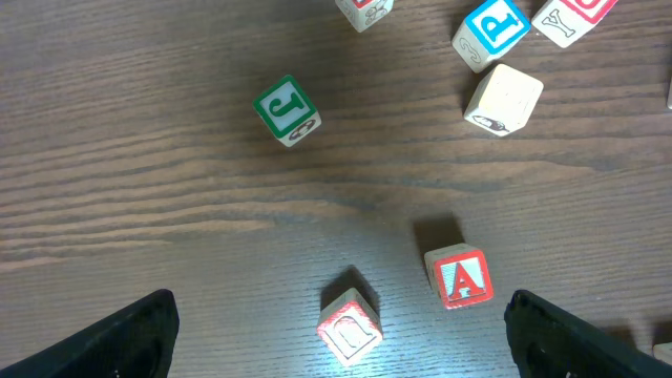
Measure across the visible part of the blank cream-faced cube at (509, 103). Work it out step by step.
True size ≈ 3.4 cm
Endpoints: (478, 88), (531, 114)
Apparent size = √((531 − 478)² + (114 − 88)²) = 59 px
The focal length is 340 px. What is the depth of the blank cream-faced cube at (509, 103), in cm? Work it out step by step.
Depth = focal length × true size ÷ apparent size = 340 × 3.4 ÷ 59 = 19.6 cm
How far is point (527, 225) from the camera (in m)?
0.229
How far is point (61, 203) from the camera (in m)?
0.247
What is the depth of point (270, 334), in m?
0.235
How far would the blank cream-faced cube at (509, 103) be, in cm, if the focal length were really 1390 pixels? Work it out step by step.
Depth = focal length × true size ÷ apparent size = 1390 × 3.4 ÷ 59 = 80.1 cm
